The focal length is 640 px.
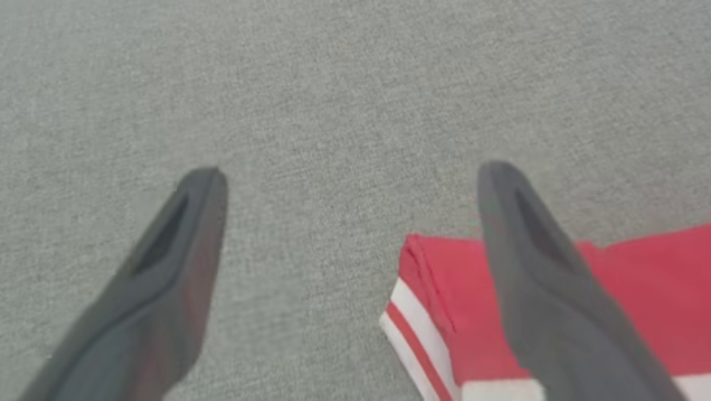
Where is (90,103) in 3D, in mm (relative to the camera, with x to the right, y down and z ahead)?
(-130, -48, 314)

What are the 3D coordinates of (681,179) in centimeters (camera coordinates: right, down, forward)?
(12.6, -0.8, 23.9)

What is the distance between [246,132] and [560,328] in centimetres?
22.5

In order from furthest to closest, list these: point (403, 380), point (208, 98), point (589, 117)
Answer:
point (208, 98) → point (589, 117) → point (403, 380)

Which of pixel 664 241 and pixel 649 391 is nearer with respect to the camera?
pixel 649 391

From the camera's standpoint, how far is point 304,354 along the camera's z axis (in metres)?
0.22

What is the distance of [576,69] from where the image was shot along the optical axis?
27.8 cm

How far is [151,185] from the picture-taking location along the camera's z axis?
0.27 metres

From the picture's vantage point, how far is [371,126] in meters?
0.28

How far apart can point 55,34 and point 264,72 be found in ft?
0.47

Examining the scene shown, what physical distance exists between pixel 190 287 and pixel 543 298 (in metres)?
0.05

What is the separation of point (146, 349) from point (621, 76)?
252 mm

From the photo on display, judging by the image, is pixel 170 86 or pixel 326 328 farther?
pixel 170 86

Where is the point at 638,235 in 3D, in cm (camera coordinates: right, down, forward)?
(10.3, 1.2, 22.8)

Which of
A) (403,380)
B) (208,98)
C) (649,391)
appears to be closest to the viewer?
(649,391)

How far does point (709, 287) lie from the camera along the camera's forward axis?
0.686 ft

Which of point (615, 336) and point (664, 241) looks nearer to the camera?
point (615, 336)

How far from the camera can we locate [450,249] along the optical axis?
0.736 ft

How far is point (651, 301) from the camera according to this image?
0.21m

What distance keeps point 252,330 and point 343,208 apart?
0.06 meters

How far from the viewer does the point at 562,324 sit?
7.6 cm

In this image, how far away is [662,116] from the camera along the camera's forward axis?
0.26 meters

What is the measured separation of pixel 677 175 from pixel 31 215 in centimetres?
26.4
